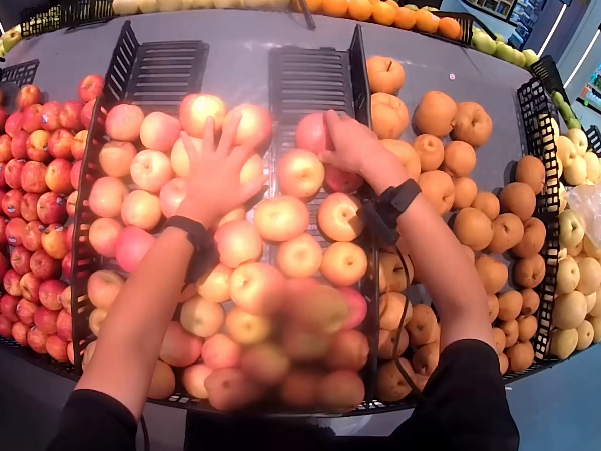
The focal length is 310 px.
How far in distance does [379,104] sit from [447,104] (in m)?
0.145

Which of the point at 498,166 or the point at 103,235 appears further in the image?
the point at 498,166

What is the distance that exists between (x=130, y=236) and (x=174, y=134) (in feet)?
0.640

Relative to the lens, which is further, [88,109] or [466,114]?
[466,114]

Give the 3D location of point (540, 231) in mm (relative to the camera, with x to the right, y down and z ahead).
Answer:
(556, 28, 557)

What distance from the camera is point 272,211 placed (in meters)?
0.488

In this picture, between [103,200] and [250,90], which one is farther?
[250,90]

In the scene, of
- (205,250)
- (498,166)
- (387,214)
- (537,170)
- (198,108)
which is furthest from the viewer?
(498,166)

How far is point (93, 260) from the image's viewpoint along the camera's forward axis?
0.519 m

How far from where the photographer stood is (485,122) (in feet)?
1.804

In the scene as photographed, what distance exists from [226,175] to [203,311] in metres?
0.232

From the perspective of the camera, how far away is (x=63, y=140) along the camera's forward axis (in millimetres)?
471

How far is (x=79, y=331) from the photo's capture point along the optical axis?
17.05 inches

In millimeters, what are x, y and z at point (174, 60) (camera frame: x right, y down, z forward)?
(-274, -358, 566)

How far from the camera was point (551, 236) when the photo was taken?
56.4 cm

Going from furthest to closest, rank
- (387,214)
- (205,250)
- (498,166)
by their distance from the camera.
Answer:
(498,166) → (205,250) → (387,214)

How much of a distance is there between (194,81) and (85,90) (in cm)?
23.8

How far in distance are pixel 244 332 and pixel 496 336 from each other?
0.523 meters

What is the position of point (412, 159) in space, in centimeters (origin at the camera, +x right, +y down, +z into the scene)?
(20.0, -11.4, 51.8)

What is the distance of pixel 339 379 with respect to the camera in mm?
479

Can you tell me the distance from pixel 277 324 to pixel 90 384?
0.360 m

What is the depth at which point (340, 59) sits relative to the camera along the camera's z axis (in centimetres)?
59.4

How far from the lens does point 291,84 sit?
0.584 metres
